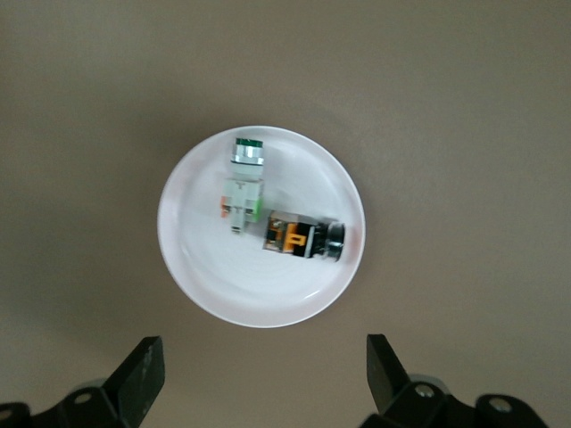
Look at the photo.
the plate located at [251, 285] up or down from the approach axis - Down.
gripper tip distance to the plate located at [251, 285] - 173 millimetres.
